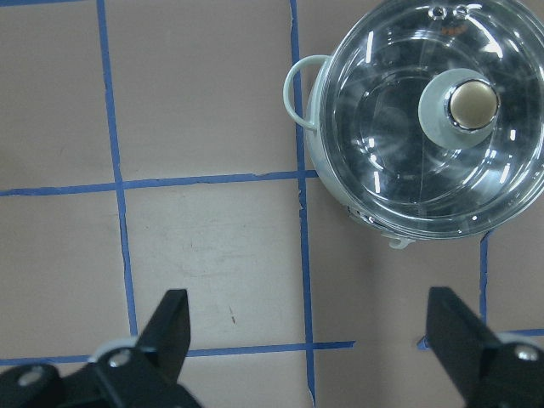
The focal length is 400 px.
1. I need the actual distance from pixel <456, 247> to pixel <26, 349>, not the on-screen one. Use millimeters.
602
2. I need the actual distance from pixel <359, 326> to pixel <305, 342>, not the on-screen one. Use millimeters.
76
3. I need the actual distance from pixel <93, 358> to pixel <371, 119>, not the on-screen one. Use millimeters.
482
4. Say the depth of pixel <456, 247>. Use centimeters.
53.2
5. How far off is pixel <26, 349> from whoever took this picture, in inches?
21.4
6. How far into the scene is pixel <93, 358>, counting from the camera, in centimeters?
54.7
